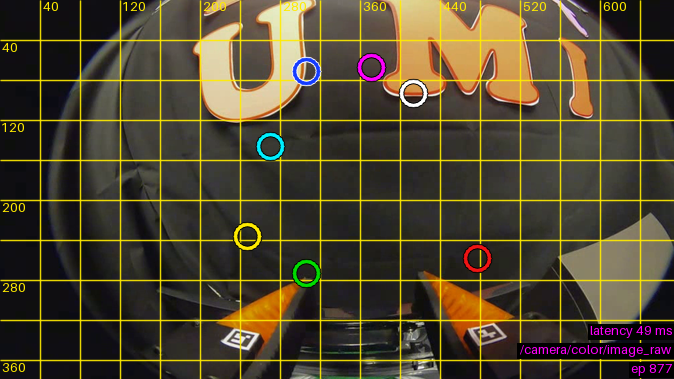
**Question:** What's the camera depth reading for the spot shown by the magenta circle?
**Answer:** Approximately 13.2 inches

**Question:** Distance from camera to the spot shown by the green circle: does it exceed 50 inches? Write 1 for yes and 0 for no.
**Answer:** 0

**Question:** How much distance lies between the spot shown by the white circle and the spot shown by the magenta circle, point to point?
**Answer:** Approximately 3.8 inches

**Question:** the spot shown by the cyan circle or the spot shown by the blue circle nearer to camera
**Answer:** The spot shown by the blue circle

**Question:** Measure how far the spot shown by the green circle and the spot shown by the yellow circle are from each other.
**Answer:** Approximately 8.9 inches

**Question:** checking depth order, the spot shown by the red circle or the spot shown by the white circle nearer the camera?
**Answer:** The spot shown by the white circle

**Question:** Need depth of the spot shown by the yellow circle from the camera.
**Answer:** Approximately 23.7 inches

